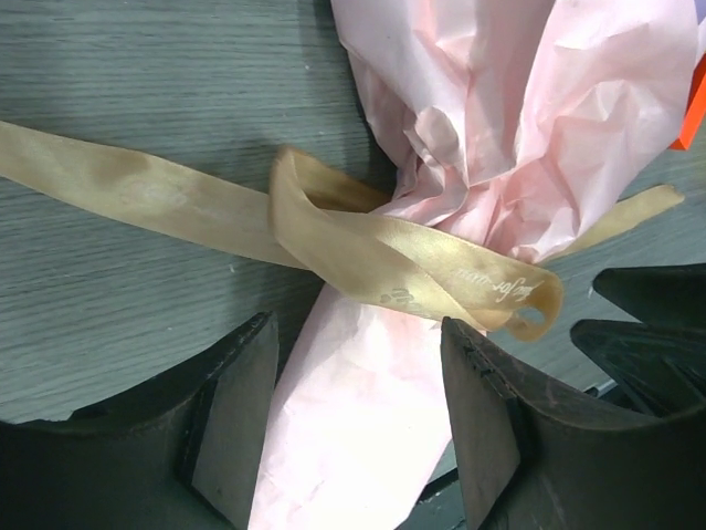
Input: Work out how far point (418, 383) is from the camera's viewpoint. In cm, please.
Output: 19.8 cm.
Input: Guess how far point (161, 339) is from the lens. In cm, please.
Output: 18.7 cm.
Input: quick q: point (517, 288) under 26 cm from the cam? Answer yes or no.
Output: Yes.
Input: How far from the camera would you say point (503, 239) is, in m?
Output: 0.205 m.
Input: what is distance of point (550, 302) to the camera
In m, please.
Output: 0.231 m.
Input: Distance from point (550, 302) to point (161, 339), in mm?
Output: 177 mm.
